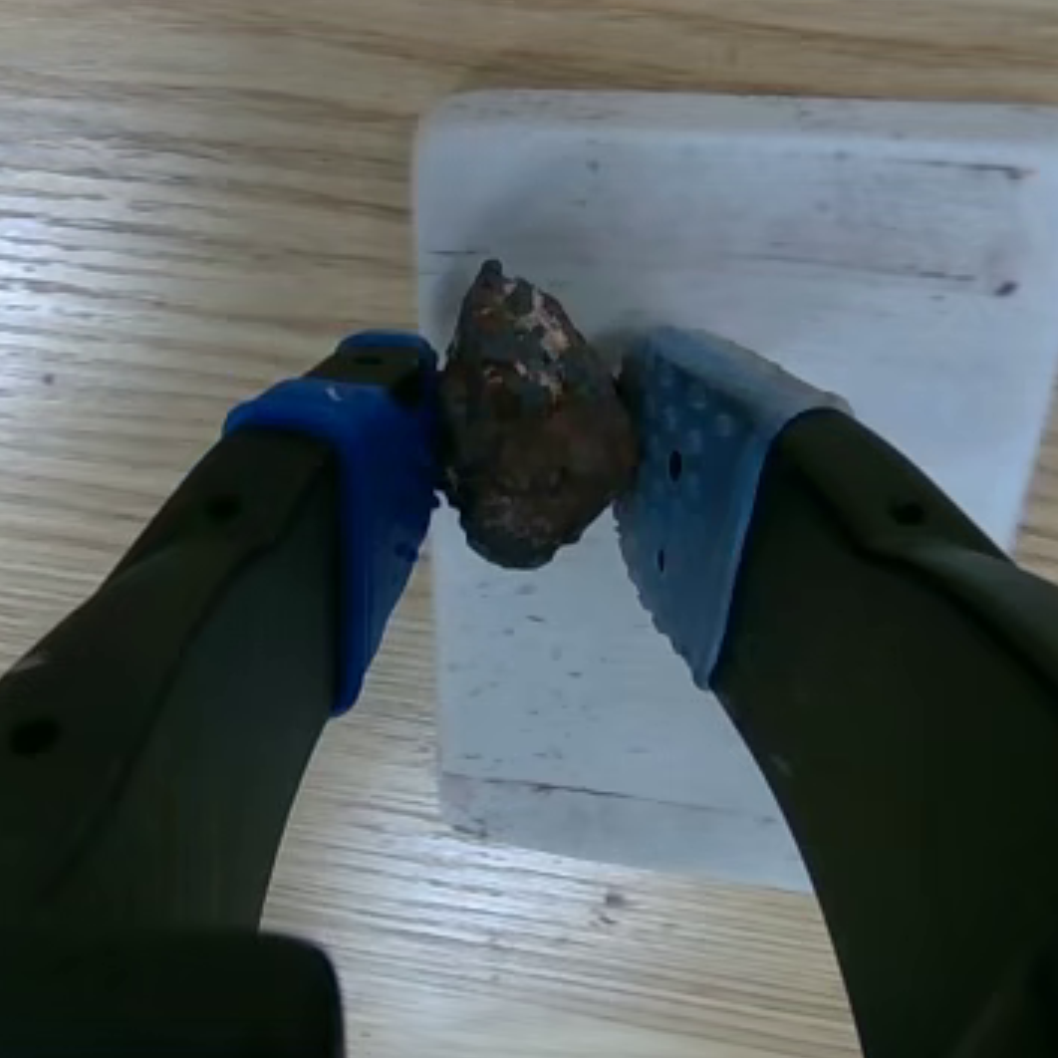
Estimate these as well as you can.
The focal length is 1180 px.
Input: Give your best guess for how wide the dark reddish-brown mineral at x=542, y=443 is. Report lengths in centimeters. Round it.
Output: roughly 2 centimeters
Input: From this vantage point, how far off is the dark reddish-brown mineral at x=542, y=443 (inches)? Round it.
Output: roughly 5 inches
